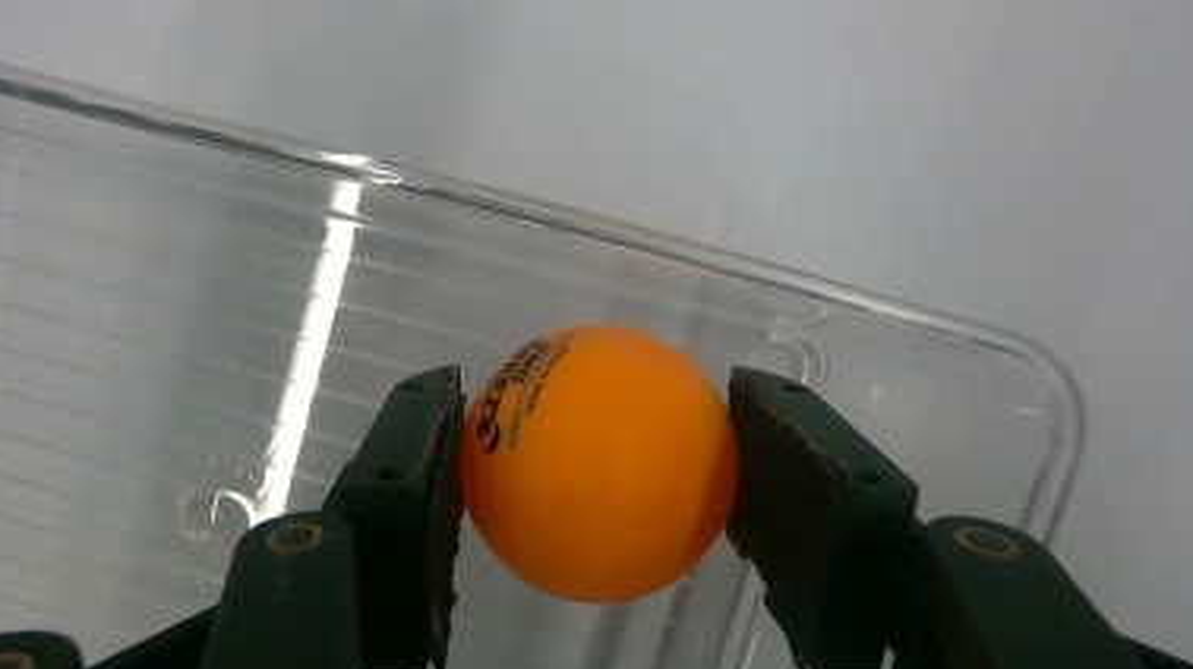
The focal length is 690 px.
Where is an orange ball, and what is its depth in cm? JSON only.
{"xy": [598, 462], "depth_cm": 7.5}
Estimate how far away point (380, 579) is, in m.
0.071
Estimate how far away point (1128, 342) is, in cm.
15.1
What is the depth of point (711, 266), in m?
0.154
